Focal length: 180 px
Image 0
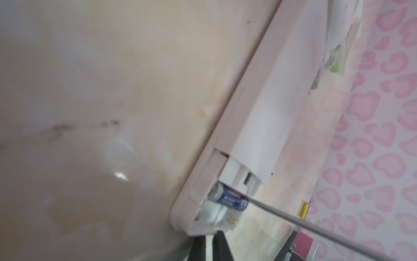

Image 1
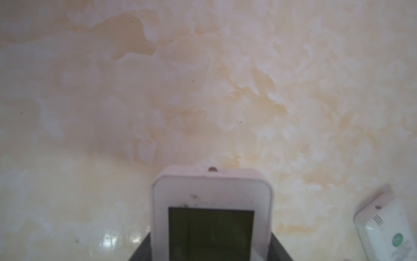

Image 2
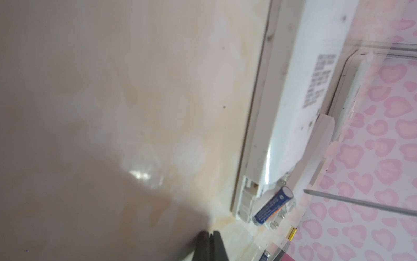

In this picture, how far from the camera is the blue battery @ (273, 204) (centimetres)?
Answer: 11.3 centimetres, roughly.
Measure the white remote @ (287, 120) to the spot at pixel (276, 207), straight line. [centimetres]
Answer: About 6.4 centimetres apart.
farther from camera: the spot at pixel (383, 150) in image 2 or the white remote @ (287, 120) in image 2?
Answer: The spot at pixel (383, 150) in image 2.
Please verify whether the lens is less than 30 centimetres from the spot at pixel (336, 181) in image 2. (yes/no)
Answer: no
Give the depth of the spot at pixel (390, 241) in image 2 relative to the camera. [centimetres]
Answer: About 58.0 centimetres.
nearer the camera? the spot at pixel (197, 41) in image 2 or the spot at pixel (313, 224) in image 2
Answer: The nearer one is the spot at pixel (197, 41) in image 2.
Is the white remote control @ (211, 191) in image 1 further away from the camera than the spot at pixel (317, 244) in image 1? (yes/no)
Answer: no
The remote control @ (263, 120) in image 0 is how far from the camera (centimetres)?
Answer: Around 7.9 centimetres.
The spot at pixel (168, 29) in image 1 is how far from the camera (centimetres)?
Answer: It's 13.7 centimetres away.
